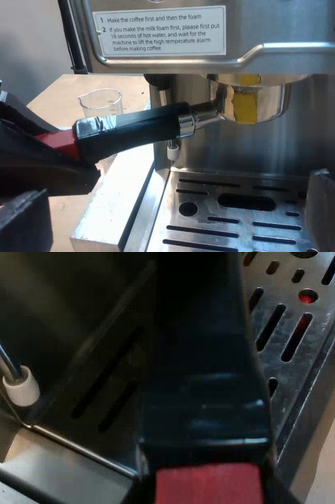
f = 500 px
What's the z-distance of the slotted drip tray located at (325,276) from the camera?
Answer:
I'd estimate 11.6 in.
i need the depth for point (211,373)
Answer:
Somewhere near 3.8 in.
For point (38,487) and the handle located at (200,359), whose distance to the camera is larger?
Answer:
It's point (38,487).
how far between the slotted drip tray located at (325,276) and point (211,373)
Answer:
I'd say 8.8 in.
